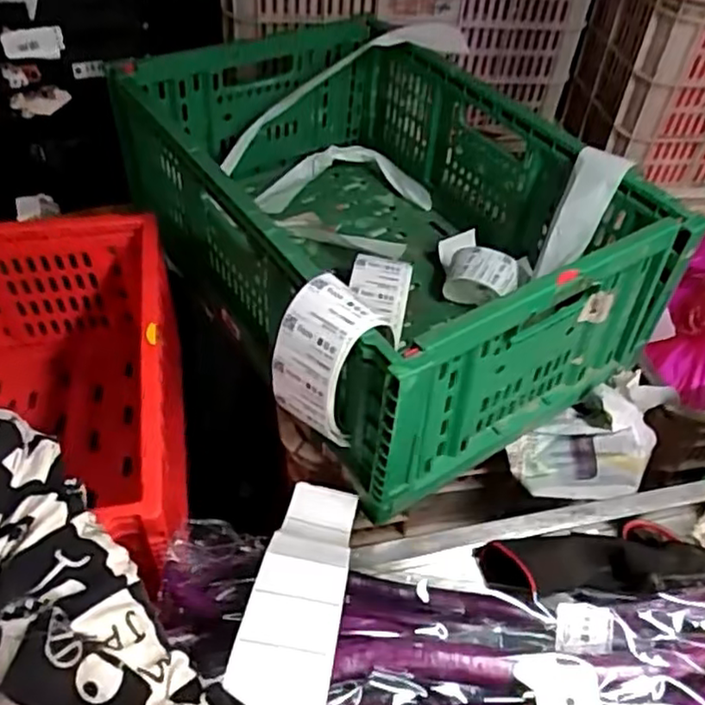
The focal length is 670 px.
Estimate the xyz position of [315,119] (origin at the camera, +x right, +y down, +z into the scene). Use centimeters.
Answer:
(-5.6, -35.8, 102.6)

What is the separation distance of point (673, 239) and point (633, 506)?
0.263 m

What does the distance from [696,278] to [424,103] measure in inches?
20.41

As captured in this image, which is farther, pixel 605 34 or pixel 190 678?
pixel 605 34

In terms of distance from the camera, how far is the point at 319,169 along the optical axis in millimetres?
1056

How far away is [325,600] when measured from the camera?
1.510 feet

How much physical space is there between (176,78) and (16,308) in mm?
355

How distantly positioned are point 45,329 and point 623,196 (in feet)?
2.394

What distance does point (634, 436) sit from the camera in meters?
0.698

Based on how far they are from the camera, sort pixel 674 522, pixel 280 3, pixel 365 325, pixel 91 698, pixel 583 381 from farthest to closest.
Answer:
pixel 280 3 > pixel 583 381 > pixel 674 522 > pixel 365 325 > pixel 91 698

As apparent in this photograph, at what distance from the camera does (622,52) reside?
99.9 centimetres

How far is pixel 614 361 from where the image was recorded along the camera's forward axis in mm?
768

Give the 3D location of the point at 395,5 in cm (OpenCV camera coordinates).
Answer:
(6.5, -51.8, 99.0)

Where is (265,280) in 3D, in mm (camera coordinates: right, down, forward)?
(-90, -74, 698)

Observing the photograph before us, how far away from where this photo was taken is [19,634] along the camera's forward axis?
30.0 centimetres

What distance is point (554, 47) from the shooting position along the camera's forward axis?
3.411 feet

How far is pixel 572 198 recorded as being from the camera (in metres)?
0.748

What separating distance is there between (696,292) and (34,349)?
958 millimetres

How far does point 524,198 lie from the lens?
858 millimetres

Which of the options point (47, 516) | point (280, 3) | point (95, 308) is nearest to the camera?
point (47, 516)

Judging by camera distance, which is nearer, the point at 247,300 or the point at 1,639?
the point at 1,639

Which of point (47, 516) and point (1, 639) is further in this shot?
point (47, 516)

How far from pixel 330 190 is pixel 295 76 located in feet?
0.564
